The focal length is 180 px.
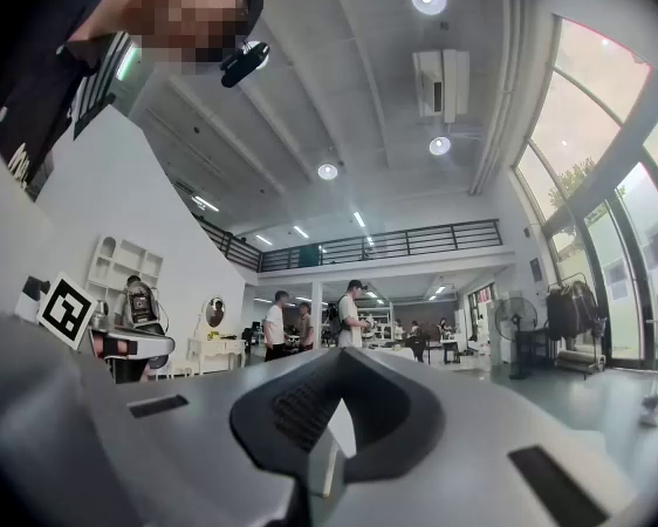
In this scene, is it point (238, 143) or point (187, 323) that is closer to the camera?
point (187, 323)

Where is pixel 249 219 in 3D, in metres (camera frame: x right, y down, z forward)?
(-3.858, -2.125, 8.139)

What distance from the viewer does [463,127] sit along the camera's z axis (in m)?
3.110

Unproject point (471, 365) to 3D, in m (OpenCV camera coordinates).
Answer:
(3.880, 2.862, 3.591)

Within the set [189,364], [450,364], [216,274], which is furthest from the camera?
[450,364]

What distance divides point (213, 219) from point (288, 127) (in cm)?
675.3

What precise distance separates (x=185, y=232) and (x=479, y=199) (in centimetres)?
738.5

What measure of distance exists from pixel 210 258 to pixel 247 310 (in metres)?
4.359

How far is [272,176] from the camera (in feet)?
20.563

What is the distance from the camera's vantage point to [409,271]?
166.48 inches

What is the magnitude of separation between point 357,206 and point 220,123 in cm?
520.2

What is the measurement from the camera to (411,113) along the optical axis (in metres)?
3.475

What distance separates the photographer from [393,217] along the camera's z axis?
5.194m

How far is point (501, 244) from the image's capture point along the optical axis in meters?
3.495

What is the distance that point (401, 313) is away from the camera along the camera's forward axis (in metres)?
6.957

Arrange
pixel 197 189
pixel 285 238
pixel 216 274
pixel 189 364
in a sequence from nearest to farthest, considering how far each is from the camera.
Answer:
pixel 189 364
pixel 216 274
pixel 197 189
pixel 285 238

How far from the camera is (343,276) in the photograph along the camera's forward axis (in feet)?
16.189

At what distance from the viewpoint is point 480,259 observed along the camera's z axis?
3486 millimetres

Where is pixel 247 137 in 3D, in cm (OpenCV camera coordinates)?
(-268.6, -405.0, 477.1)

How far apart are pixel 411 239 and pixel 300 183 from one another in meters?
4.702

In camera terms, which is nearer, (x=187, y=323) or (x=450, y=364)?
(x=187, y=323)

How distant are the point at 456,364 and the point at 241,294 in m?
6.242
